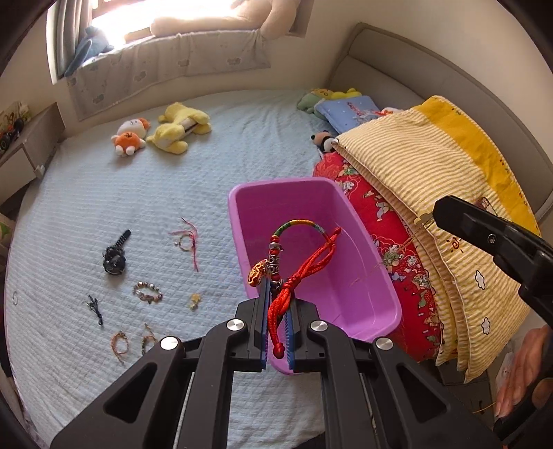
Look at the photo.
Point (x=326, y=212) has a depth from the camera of 51.8 cm.
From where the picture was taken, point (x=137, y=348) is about 35.8 cm away.
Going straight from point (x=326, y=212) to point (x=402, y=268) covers 23.2 cm.
